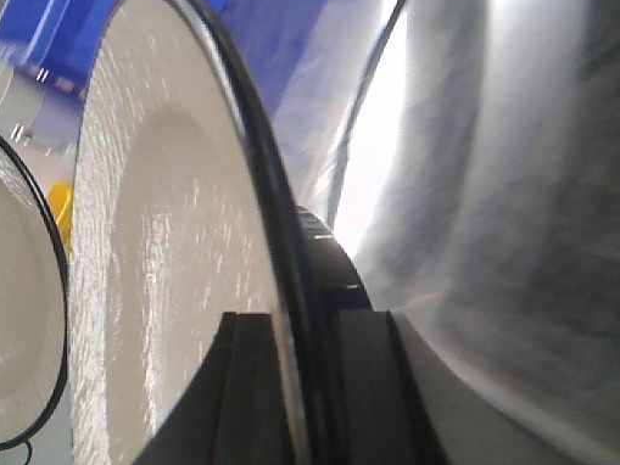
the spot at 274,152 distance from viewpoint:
9.6 centimetres
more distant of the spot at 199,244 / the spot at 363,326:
The spot at 199,244
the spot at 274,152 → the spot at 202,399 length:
3.9 centimetres
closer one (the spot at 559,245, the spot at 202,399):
The spot at 202,399
